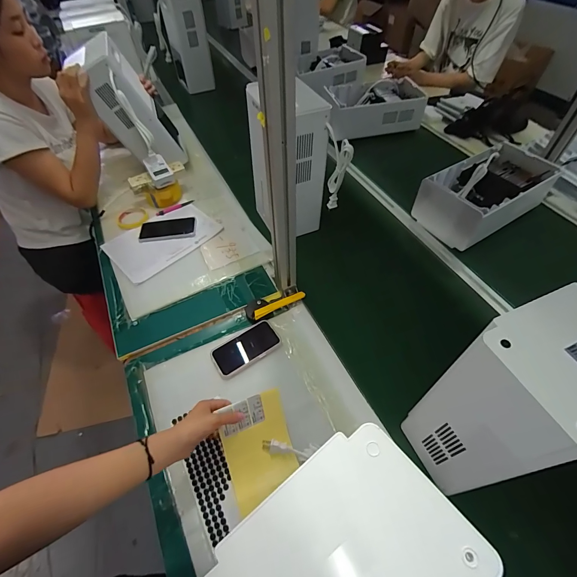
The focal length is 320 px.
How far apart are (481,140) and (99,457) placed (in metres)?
1.50

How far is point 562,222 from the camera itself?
3.206 feet

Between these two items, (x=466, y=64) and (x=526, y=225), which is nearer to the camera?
(x=526, y=225)

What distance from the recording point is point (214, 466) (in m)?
0.59

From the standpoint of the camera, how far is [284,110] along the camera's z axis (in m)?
0.47

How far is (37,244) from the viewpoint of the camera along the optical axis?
108.6 cm

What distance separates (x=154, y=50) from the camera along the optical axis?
1336 mm

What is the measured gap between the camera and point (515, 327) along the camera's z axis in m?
0.36

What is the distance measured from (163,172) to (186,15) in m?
0.92

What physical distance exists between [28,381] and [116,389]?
40.0 cm

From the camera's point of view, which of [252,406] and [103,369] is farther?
[103,369]

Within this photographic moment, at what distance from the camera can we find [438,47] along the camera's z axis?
64.59 inches

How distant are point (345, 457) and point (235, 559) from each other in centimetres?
11.3

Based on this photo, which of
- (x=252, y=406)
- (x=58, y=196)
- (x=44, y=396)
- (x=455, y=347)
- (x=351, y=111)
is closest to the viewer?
(x=252, y=406)

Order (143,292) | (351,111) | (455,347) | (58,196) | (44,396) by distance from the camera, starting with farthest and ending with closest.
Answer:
(44,396) > (351,111) > (58,196) > (143,292) > (455,347)

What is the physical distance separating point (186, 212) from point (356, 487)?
36.22 inches

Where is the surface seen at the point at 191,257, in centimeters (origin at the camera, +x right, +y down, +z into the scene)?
(-27.0, -8.6, 90.5)

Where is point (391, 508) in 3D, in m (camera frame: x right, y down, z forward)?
(0.081, 0.174, 0.257)

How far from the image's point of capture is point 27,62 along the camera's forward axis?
877 mm

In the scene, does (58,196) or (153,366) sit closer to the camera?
(153,366)

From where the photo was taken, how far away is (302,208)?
0.89m

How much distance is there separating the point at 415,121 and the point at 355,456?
1.32 meters

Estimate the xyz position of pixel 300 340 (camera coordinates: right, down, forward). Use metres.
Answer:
(0.028, 0.117, 0.733)
